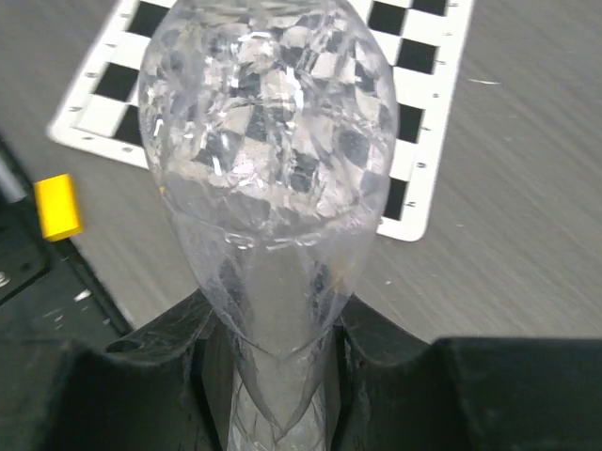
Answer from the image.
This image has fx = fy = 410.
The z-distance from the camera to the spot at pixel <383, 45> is 388 mm.
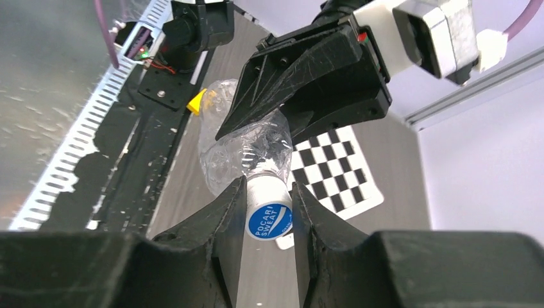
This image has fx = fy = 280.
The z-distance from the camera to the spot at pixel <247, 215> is 141 mm.
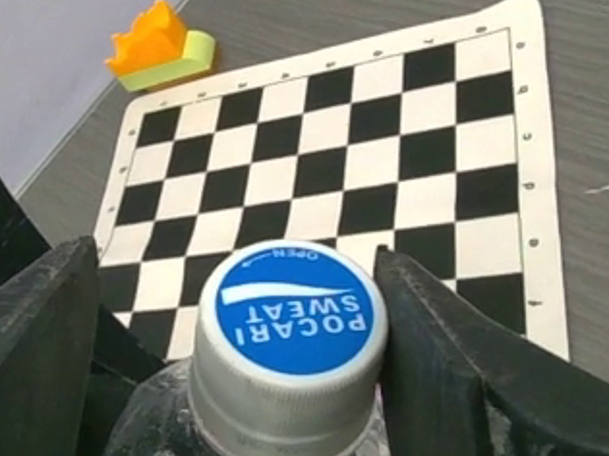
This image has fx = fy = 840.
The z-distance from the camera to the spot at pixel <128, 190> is 631 mm.
